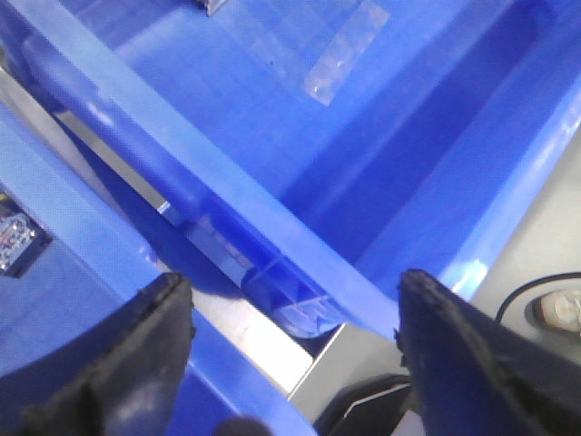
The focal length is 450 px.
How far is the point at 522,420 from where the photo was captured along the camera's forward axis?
0.199 feet

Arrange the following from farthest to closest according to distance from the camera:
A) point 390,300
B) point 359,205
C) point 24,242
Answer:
point 359,205, point 24,242, point 390,300

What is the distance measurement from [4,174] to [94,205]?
0.130ft

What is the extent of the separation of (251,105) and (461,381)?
35.0 cm

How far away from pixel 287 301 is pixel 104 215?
0.436 ft

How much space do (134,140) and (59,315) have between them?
6.86 inches

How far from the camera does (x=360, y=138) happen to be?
415mm

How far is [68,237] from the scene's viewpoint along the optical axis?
0.186 m

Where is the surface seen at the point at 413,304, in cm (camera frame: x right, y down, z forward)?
(2.9, 2.5, 10.6)

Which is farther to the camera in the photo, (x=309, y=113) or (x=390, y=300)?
(x=309, y=113)

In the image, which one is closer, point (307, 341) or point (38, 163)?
point (38, 163)

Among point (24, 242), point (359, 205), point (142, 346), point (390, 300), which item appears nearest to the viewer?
point (142, 346)

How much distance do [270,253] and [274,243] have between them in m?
0.035

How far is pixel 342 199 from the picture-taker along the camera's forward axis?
39.1cm

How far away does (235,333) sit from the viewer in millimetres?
318

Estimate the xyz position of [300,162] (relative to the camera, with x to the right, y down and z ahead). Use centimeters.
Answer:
(0.9, -3.3, 39.6)

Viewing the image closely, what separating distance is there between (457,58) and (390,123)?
4.60 inches

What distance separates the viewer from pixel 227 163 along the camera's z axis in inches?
7.88

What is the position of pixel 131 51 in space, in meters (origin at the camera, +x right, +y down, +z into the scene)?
(-0.142, -0.132, 0.401)

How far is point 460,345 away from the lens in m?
0.082

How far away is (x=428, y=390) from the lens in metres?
0.098

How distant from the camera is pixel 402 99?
0.440 metres

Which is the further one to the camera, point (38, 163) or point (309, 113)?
point (309, 113)
